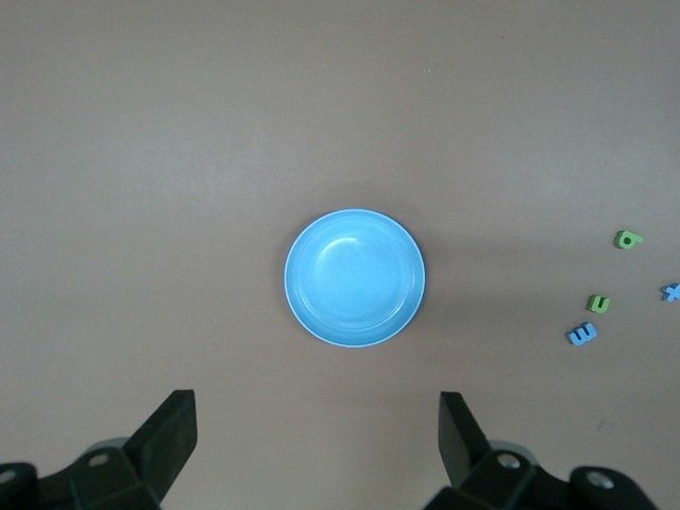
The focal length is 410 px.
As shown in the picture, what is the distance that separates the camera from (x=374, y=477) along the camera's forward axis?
65.4cm

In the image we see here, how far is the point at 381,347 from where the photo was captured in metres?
0.626

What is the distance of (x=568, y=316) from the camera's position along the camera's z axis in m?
0.621

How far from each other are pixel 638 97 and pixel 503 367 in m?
0.436

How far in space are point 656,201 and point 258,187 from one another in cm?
58.2

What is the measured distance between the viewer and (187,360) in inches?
24.75

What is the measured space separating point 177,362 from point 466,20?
652 millimetres

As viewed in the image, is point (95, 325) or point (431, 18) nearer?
point (431, 18)

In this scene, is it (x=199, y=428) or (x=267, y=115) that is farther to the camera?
(x=199, y=428)

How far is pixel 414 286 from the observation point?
59.8 cm

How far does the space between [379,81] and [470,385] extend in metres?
0.471

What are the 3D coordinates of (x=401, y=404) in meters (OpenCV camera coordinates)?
(0.090, 0.225, 0.638)

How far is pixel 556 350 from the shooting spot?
0.628 metres

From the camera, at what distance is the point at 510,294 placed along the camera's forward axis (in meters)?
0.616

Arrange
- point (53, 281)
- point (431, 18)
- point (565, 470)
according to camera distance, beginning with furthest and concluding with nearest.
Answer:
point (565, 470)
point (53, 281)
point (431, 18)

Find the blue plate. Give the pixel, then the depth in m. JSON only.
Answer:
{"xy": [356, 276], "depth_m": 0.607}

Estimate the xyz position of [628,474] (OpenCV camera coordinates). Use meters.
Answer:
(0.456, 0.344, 0.654)

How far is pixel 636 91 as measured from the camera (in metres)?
0.580
